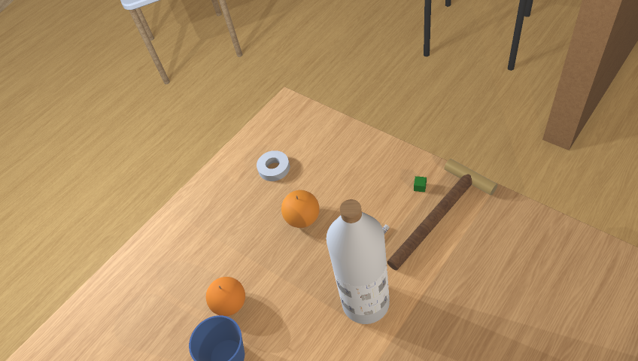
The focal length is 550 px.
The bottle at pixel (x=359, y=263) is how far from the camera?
812 mm
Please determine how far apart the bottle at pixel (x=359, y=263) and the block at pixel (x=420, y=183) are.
370 mm
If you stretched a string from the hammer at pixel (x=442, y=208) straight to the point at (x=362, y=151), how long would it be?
239 mm
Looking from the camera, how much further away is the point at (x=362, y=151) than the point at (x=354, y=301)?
310 mm
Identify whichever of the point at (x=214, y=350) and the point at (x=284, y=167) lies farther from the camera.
the point at (x=284, y=167)
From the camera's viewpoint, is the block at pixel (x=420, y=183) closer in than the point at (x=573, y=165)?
yes
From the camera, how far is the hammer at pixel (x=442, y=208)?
1088 mm
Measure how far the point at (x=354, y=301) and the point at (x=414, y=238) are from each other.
203 mm
